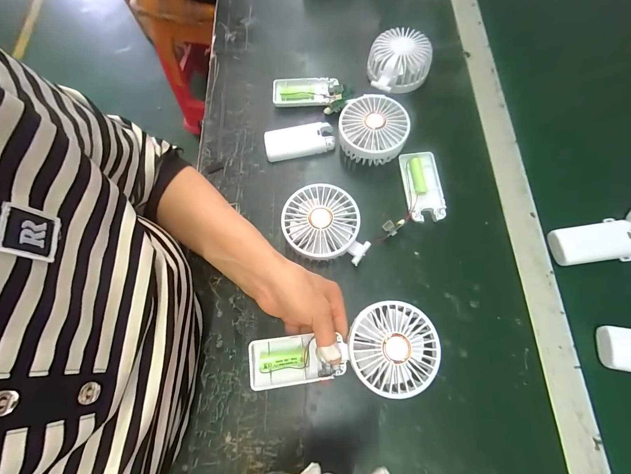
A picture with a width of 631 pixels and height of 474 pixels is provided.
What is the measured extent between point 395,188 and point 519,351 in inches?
8.92

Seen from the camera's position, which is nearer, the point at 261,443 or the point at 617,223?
the point at 261,443

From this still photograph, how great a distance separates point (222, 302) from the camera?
0.339 metres

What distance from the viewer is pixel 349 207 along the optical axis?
0.327m

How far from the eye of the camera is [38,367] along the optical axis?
0.515 ft

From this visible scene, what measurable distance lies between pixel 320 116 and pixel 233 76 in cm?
16.1

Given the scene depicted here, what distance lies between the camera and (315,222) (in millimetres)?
321

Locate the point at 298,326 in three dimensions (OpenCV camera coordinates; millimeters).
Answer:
(-18, 95, 309)

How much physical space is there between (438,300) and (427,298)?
1.2 centimetres

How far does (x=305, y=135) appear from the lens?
15.29 inches

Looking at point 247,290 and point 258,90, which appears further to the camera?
point 258,90

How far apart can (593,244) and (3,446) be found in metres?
0.536

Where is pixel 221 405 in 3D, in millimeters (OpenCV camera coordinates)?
(-99, 178, 307)

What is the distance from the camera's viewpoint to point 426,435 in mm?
291

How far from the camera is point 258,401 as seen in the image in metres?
0.306

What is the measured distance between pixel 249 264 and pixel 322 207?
106 mm

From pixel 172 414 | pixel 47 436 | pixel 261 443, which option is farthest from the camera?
pixel 261 443

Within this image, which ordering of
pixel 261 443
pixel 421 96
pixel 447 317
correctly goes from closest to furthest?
pixel 261 443 → pixel 447 317 → pixel 421 96

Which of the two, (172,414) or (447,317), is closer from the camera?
(172,414)

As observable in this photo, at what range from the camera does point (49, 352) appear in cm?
16.2

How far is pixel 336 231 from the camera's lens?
1.047 ft

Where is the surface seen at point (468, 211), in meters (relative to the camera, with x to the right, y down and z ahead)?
(0.193, -0.032, 0.370)

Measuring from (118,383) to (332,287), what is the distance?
0.610 ft
